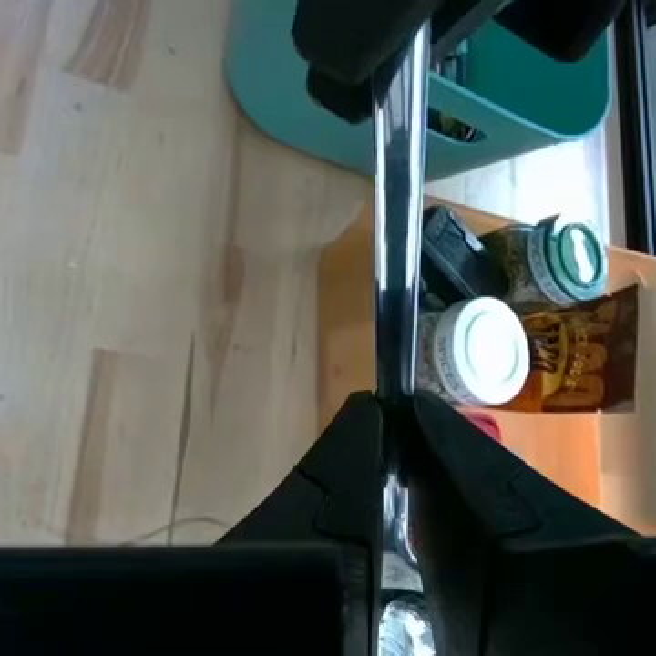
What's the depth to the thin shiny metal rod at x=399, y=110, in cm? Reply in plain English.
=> From the lens, the thin shiny metal rod at x=399, y=110 is about 9.2 cm away.
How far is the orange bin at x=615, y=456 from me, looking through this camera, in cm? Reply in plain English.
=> The orange bin at x=615, y=456 is at a depth of 43.4 cm.
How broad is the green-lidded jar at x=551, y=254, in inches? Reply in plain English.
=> The green-lidded jar at x=551, y=254 has a width of 1.9 in.
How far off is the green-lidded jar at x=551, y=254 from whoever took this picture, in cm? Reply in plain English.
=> Measured from the camera, the green-lidded jar at x=551, y=254 is 27.9 cm away.
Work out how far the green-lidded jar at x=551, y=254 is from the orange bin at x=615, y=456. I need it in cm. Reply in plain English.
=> The orange bin at x=615, y=456 lies at a distance from the green-lidded jar at x=551, y=254 of about 22.6 cm.
